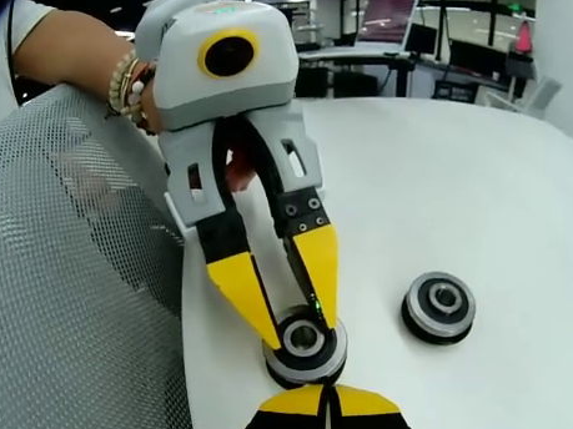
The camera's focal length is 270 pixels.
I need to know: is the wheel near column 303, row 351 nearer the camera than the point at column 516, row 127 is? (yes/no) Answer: Yes.
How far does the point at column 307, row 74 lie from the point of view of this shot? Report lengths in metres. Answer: 3.076 metres.
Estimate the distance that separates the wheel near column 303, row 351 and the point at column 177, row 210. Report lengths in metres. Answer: 0.089 metres.
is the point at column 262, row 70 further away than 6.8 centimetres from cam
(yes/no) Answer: Yes.
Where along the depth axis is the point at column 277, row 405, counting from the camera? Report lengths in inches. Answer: 2.9 inches.
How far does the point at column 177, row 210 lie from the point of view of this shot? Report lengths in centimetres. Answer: 12.0 centimetres.
